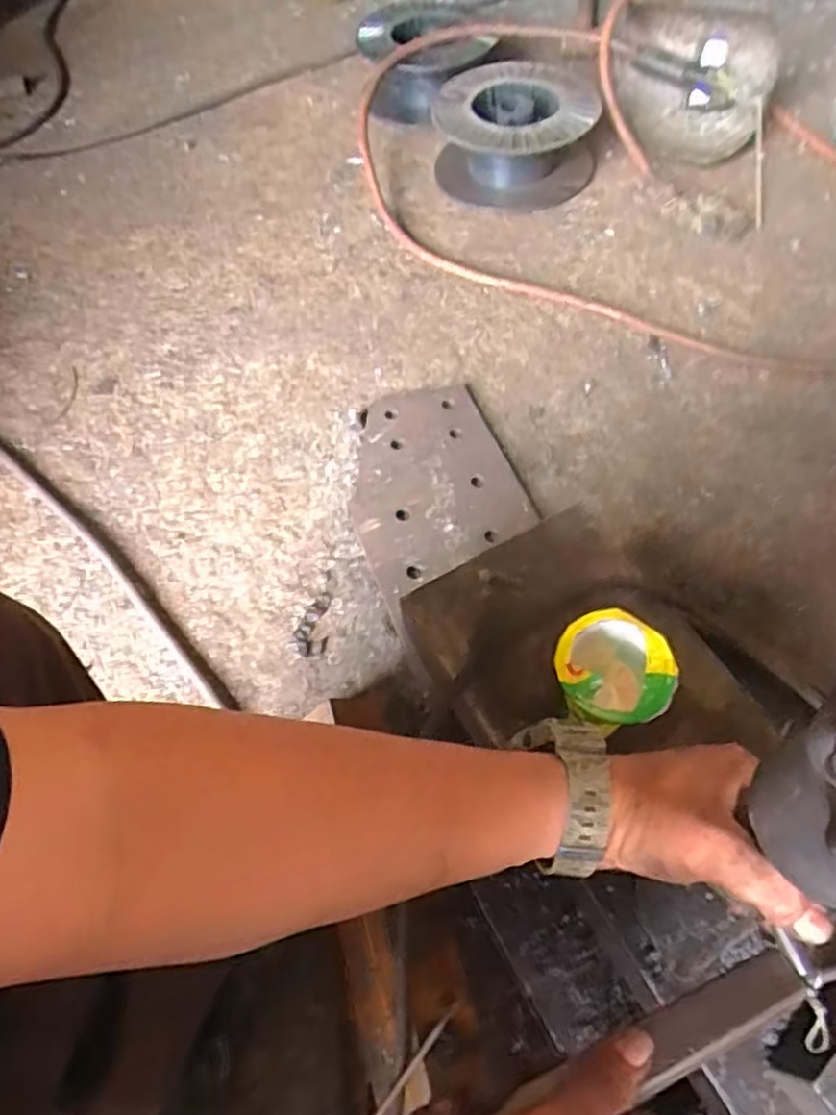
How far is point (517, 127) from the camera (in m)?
1.093
